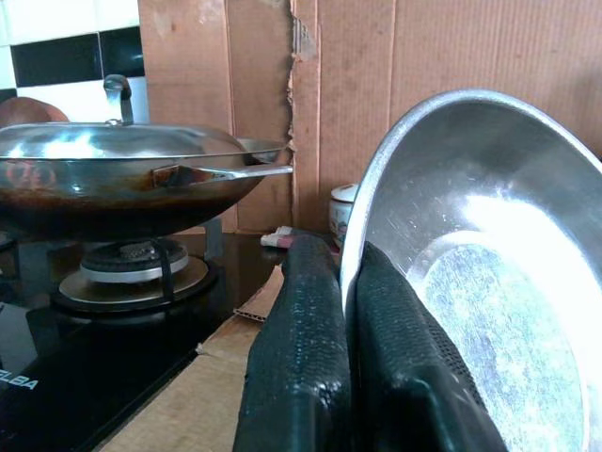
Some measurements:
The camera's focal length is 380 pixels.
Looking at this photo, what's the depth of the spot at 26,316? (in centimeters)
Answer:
36.5 cm
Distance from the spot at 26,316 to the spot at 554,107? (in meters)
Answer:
0.676 m
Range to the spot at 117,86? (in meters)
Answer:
0.386 m
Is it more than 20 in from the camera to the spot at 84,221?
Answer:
No
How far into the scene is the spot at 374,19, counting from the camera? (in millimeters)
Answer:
560 mm
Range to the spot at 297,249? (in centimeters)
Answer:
8.1 cm
